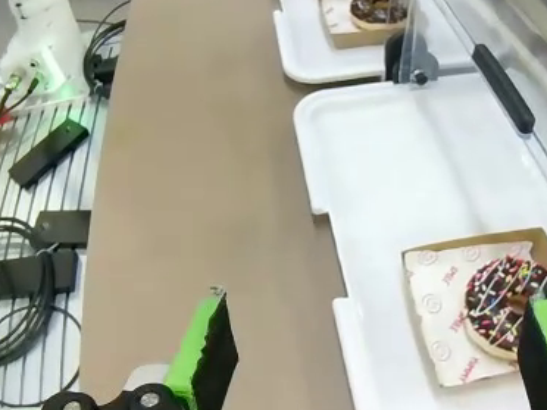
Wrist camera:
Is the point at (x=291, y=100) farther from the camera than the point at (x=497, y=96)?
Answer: yes
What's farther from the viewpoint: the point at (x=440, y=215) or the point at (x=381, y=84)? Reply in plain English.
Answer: The point at (x=381, y=84) sits farther back.
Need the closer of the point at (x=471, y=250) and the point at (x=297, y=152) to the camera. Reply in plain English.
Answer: The point at (x=471, y=250), I think.
